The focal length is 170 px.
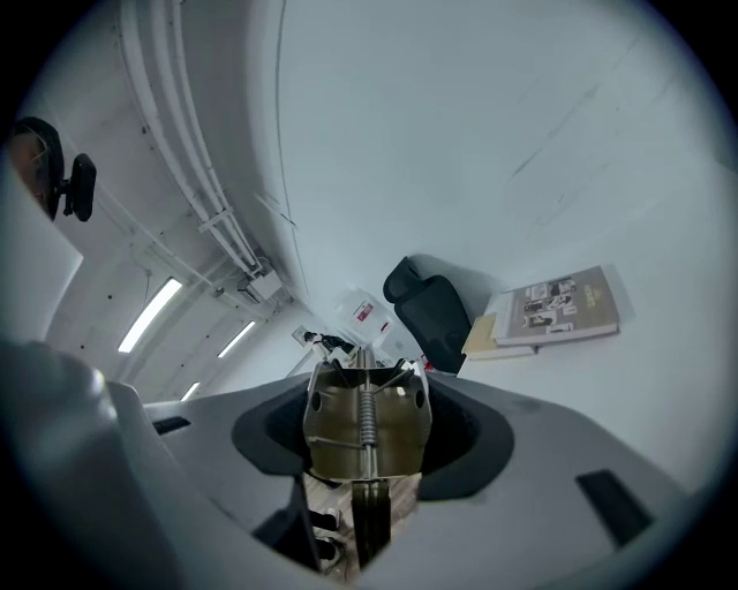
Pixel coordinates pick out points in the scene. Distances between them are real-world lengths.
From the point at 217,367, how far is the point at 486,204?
297.44 inches

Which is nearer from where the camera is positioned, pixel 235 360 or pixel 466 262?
pixel 466 262

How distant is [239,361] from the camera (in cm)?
503.3

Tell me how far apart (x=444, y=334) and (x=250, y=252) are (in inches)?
105.52

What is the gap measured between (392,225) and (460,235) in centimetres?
32.1

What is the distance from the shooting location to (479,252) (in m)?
0.603

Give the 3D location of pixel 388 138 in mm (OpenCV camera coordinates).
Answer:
(65, -531, 498)

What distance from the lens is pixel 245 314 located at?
454.5cm

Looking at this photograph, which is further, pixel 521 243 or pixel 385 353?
pixel 385 353

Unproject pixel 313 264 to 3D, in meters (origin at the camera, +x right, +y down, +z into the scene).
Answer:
(-0.655, -0.306, 1.975)

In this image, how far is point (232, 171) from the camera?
5.130 feet

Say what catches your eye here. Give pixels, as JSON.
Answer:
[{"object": "brass-coloured spring clip", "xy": [366, 406]}]

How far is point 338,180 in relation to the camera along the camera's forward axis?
796 mm

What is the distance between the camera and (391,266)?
1.049 metres

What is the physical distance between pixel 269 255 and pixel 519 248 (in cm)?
379.9

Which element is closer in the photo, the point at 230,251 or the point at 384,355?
the point at 384,355

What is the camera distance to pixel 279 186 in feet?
3.893

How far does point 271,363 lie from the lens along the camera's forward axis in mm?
5399
